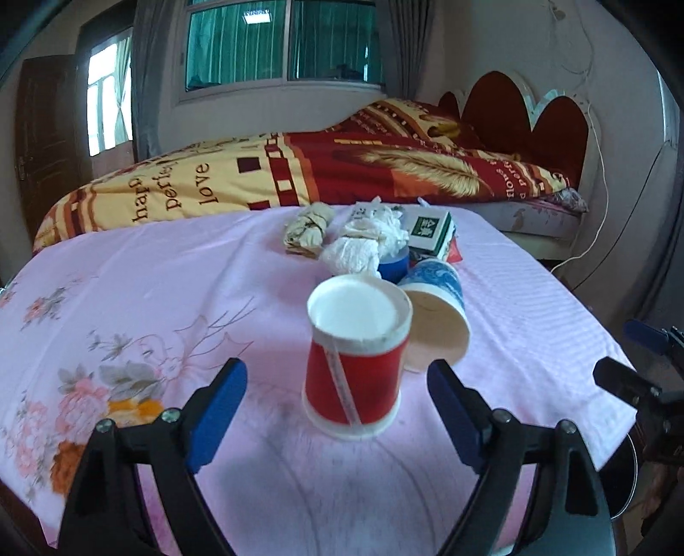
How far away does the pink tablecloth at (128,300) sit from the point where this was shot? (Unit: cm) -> around 24.3 cm
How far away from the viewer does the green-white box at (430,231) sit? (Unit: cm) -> around 24.6 cm
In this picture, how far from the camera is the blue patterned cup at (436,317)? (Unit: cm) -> around 16.1 cm
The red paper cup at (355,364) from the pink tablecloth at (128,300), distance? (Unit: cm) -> around 28.6 cm
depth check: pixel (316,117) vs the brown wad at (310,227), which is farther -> pixel (316,117)
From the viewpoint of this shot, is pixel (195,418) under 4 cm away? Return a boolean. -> false
